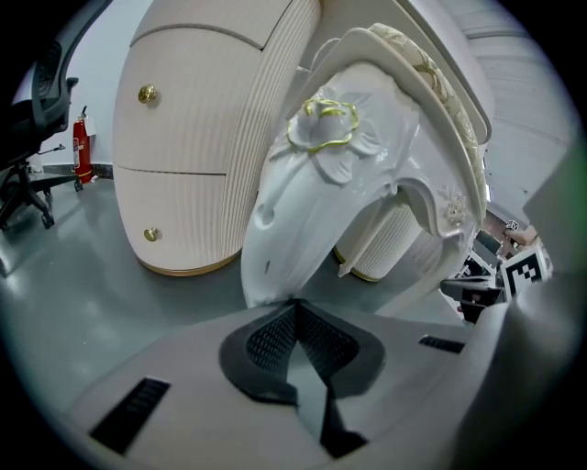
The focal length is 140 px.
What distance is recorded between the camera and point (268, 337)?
0.230 feet

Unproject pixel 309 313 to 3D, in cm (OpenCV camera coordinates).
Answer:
(1.0, 5.6, 8.9)

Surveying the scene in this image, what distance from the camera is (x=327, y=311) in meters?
0.086

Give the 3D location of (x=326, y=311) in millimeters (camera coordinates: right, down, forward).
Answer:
(21, 53, 86)

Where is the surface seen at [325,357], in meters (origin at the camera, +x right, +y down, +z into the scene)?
(0.020, 0.081, 0.072)

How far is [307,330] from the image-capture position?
91 millimetres

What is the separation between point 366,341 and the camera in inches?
2.02

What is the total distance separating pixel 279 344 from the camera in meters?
0.080

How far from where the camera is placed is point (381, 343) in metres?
0.047

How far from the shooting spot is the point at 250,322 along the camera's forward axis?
71 millimetres

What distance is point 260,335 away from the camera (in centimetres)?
6.4

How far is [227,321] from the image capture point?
71mm
